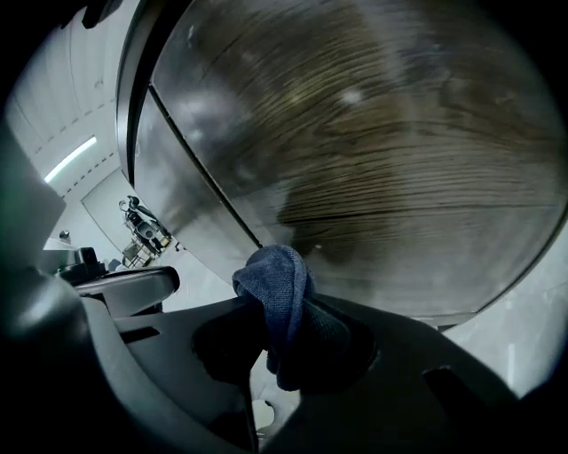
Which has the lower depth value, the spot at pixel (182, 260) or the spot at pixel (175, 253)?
spot at pixel (182, 260)

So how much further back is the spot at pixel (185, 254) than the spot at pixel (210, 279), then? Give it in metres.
0.64

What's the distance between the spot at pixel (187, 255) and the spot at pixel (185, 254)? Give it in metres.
0.10

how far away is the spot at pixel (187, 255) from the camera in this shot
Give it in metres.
1.48

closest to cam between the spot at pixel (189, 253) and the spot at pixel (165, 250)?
spot at pixel (189, 253)

